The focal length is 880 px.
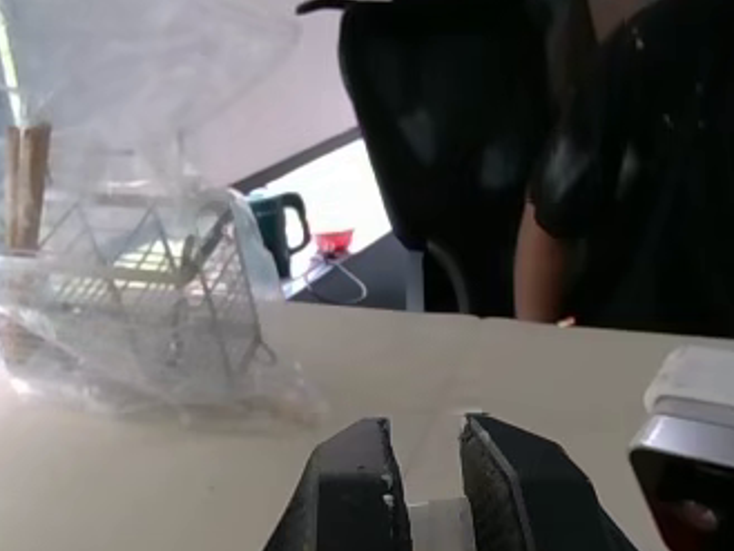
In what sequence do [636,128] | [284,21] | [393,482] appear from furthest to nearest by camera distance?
[636,128], [284,21], [393,482]

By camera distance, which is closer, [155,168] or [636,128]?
[155,168]

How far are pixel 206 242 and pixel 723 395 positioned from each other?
449 millimetres

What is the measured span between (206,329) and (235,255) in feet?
0.188

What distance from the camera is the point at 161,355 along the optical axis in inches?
23.82

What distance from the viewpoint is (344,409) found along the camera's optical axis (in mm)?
651

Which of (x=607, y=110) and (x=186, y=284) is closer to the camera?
(x=186, y=284)

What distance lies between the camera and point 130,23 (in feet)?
1.847

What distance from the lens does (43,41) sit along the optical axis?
56.1cm

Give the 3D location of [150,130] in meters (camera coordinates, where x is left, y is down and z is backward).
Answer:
(0.139, -0.092, -0.576)

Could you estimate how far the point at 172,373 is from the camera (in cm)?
61.2

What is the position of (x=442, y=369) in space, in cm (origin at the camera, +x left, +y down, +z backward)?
(-6.2, 7.8, -72.5)

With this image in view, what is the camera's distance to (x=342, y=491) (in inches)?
3.06

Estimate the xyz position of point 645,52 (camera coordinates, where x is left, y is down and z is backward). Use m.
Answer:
(-0.279, -0.221, -0.920)

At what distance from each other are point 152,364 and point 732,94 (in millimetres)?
627

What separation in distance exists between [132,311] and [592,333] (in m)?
0.450

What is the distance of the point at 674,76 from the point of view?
0.908 m

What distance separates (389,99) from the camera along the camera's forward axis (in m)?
1.210

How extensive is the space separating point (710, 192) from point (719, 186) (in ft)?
0.034

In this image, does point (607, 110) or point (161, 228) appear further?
point (607, 110)

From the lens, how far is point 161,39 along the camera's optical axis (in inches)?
22.39

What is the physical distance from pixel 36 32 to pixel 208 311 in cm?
20.4

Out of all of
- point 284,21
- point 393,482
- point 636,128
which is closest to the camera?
point 393,482
